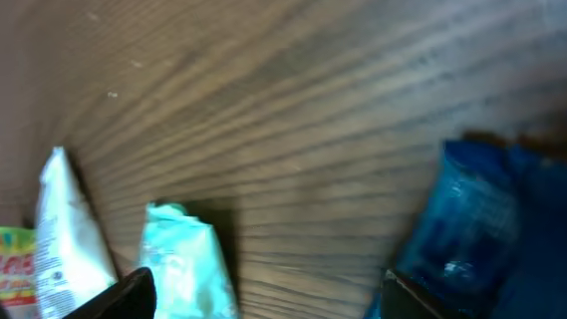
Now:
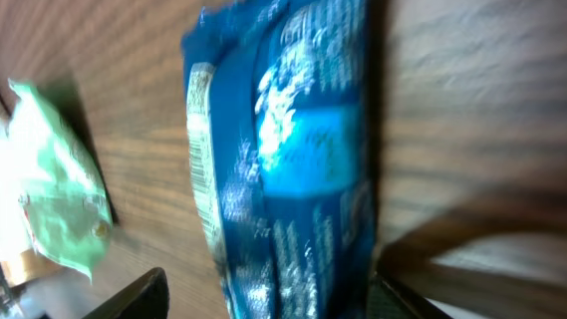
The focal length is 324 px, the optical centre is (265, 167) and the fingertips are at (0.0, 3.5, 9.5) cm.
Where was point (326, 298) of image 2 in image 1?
out of view
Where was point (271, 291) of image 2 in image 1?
out of view
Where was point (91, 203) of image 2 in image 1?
out of view
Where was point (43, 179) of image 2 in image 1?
[192, 315]
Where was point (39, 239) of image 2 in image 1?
out of view
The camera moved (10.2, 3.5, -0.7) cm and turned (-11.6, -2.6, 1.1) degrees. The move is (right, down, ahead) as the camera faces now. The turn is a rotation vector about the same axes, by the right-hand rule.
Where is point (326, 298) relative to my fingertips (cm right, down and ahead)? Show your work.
In image 1: out of view, so can't triangulate
Depth by eye ≈ 7.7 cm
Right of the camera = (x - centre x) · depth / focal length = (326 - 265) · 7.7 / 324 = 1.4 cm
Down from the camera = (y - centre y) · depth / focal length = (298 - 167) · 7.7 / 324 = 3.1 cm
From the fingertips = (right, down, depth) - fingertips = (1.4, 3.1, 7.7) - (0.0, 3.5, 9.5) = (1.4, -0.4, -1.8) cm
Between the fingers? maybe
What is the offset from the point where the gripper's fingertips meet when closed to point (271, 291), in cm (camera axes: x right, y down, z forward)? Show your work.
In image 1: out of view, so can't triangulate
Depth by eye ≈ 7.9 cm
Right of the camera = (x - centre x) · depth / focal length = (271 - 265) · 7.9 / 324 = 0.1 cm
Down from the camera = (y - centre y) · depth / focal length = (291 - 167) · 7.9 / 324 = 3.0 cm
From the fingertips = (right, down, depth) - fingertips = (0.1, 3.0, 7.9) - (0.0, 3.5, 9.5) = (0.1, -0.5, -1.6) cm
Between the fingers? maybe
